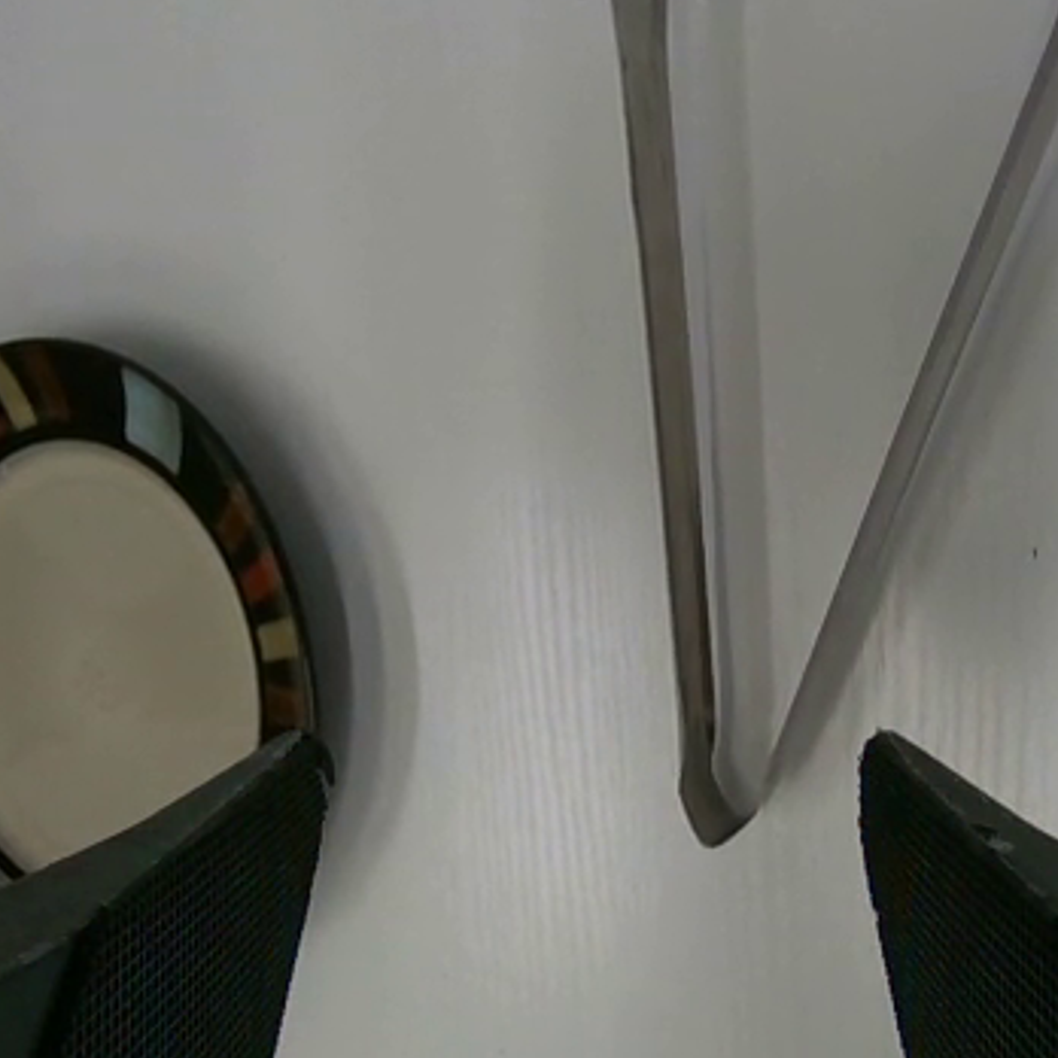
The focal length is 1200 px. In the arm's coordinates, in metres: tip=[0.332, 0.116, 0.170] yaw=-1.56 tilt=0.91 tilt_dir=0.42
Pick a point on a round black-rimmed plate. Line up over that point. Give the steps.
Round black-rimmed plate: pixel (71, 621)
Spot straight below the gripper: (882, 635)
Error right in the image ≈ -0.274 m
Error up in the image ≈ -0.009 m
Image right, in the arm's axes = (cos(yaw), sin(yaw)) = (cos(-1.56), sin(-1.56)) = (0.011, -1.000)
Image up, in the arm's axes = (-sin(yaw), cos(yaw)) = (1.000, 0.011)
Move = error right * image right + error up * image up = -0.274 * (0.011, -1.000) + (-0.009) * (1.000, 0.011) = (-0.012, 0.274) m
Goal = tip + move = (0.332, 0.116) + (-0.012, 0.274) = (0.320, 0.390) m
Distance to move = sqrt((-0.012)^2 + 0.274^2) = 0.274 m
Lined up before moving (within 0.02 m)? 0.274 >= 0.02, so no
